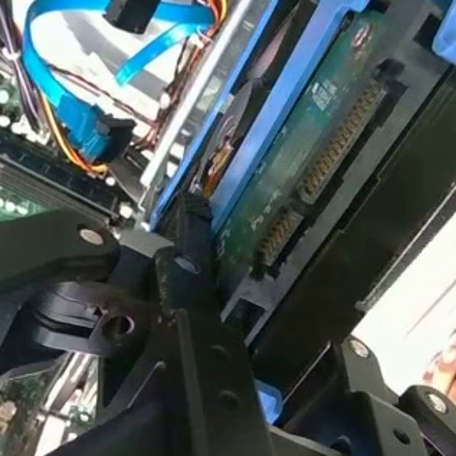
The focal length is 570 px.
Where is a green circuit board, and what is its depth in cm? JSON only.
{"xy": [328, 115], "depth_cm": 11.0}
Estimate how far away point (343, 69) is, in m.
0.114
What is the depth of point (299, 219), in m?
0.113
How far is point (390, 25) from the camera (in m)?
0.102
